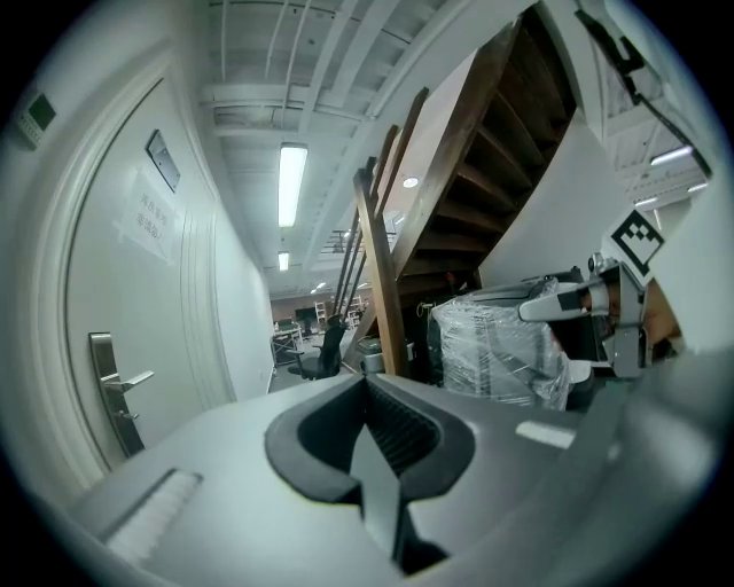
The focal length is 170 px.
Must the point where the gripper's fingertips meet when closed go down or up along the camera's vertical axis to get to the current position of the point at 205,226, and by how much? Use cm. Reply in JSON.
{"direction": "up", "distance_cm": 45.4}

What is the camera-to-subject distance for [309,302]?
3594 mm

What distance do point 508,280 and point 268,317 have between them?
356.3cm

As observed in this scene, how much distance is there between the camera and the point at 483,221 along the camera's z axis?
109.5cm

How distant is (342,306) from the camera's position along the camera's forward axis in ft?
7.047

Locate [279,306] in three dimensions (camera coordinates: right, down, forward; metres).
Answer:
(-1.705, 0.252, 3.371)

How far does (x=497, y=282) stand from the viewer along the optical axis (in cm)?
161.1

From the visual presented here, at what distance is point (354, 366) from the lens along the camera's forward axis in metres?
2.198

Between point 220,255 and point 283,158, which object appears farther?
point 220,255

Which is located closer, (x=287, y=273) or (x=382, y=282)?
(x=382, y=282)

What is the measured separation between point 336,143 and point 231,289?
4.796 feet

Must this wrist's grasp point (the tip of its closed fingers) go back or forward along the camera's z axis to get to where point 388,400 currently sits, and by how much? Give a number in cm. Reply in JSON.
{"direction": "back", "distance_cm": 2.9}

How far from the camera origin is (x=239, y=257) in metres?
1.525

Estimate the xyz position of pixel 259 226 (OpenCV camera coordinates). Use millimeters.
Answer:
(-1403, -942, 2090)

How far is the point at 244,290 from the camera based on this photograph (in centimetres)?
164.6

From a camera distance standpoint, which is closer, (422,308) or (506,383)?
(506,383)

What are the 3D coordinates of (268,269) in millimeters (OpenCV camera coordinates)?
(-1835, -488, 3164)

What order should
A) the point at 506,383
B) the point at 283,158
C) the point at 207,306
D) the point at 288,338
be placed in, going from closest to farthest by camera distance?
the point at 506,383 → the point at 207,306 → the point at 283,158 → the point at 288,338

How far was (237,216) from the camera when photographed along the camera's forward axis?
4.996ft

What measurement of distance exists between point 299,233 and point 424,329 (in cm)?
223.9

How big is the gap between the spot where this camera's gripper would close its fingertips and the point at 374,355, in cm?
141.4

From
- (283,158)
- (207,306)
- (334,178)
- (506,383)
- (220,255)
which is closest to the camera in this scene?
(506,383)

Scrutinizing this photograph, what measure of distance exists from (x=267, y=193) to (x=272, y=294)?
2.277m

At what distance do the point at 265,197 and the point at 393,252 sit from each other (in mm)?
1520

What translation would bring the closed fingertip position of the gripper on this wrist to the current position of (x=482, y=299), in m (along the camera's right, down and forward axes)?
(0.525, -0.030, 0.563)

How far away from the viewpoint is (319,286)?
3.670 meters

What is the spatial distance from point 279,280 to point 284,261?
28.00 inches
